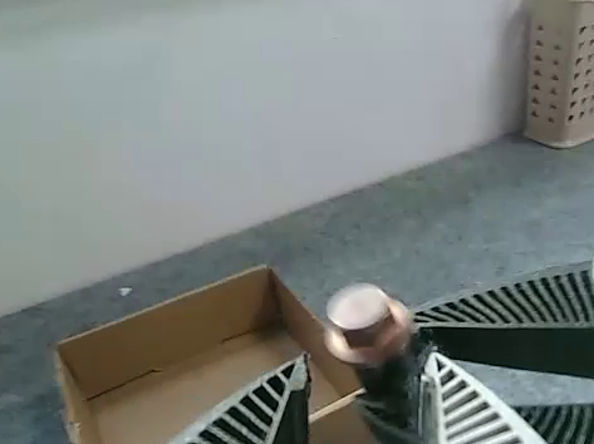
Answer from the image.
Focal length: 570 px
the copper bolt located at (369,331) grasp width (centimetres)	2.1
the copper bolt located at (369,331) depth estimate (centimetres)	13.6
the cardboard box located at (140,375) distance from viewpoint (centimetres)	40.2
